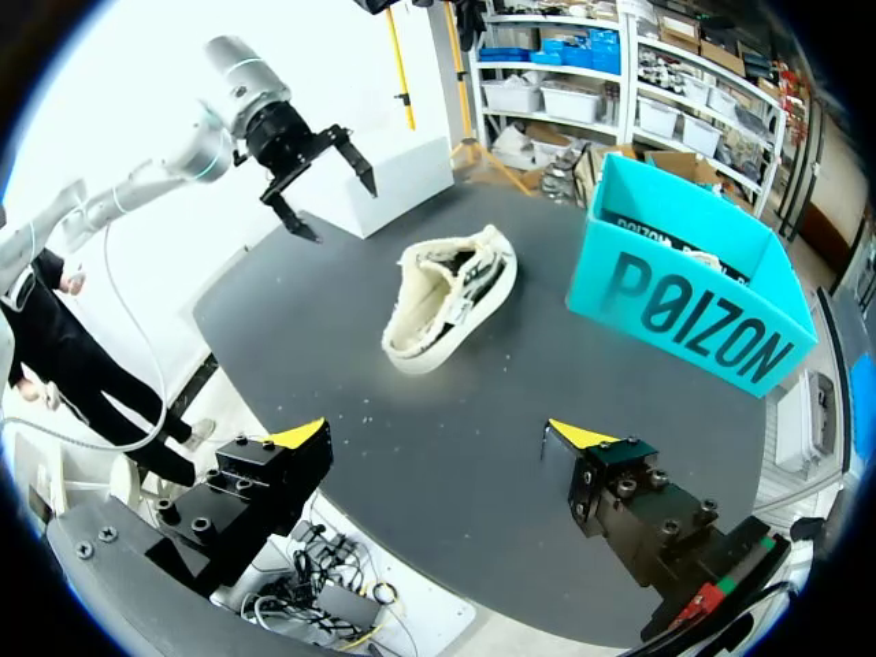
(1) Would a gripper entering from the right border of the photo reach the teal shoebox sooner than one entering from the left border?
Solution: Yes
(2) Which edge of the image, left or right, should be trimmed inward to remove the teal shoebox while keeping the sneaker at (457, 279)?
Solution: Right
